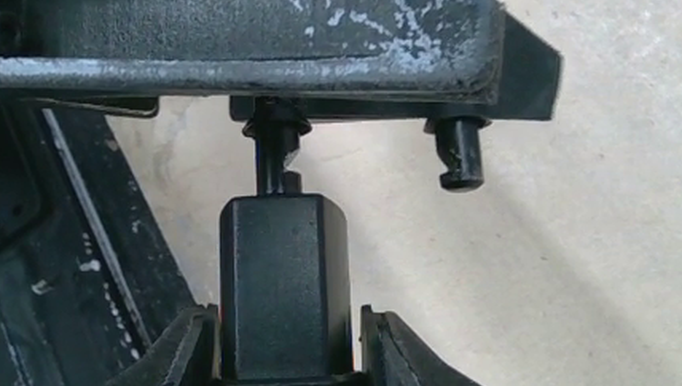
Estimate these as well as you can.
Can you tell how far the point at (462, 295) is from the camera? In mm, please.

292 mm.

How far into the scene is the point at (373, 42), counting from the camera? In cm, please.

9.1 cm.

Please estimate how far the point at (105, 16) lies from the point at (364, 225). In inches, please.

8.6 in.

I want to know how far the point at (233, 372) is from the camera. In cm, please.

11.2 cm.

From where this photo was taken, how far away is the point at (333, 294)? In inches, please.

4.7 in.

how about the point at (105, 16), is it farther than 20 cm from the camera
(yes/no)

No.

